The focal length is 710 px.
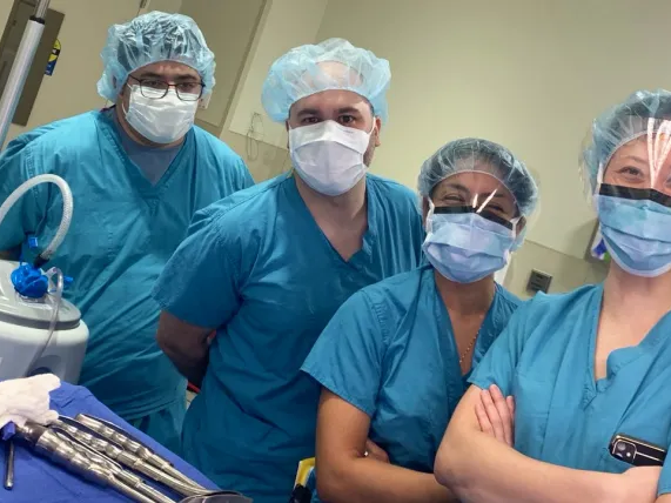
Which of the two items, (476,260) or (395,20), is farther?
(395,20)

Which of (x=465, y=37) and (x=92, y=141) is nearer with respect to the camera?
(x=92, y=141)

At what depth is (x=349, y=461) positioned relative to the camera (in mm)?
1176

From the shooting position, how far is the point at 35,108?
3545 millimetres

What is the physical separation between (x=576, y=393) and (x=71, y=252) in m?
1.16

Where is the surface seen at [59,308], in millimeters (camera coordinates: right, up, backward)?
(-500, -103, -1298)

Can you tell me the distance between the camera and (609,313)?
3.59 ft

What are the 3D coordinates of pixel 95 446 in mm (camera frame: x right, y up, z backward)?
(-331, -268, -988)

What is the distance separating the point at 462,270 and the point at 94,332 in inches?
34.2

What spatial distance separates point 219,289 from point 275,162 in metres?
2.57

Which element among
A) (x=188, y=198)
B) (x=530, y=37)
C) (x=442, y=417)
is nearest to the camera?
(x=442, y=417)

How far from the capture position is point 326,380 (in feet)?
4.03

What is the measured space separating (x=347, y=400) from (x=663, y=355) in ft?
1.65

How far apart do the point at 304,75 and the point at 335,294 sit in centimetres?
45

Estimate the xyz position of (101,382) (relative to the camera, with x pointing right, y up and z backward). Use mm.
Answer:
(-539, -302, -1649)

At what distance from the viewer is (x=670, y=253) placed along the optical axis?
102 centimetres

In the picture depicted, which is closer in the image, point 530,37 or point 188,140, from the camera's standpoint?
point 188,140

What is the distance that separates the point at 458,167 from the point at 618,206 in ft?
1.26

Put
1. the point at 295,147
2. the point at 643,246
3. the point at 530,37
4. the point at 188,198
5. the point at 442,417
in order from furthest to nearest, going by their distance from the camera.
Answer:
the point at 530,37, the point at 188,198, the point at 295,147, the point at 442,417, the point at 643,246

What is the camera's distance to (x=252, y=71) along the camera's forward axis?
11.8ft

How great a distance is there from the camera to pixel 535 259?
278cm

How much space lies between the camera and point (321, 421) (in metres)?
1.23

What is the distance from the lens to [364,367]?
1.24 meters
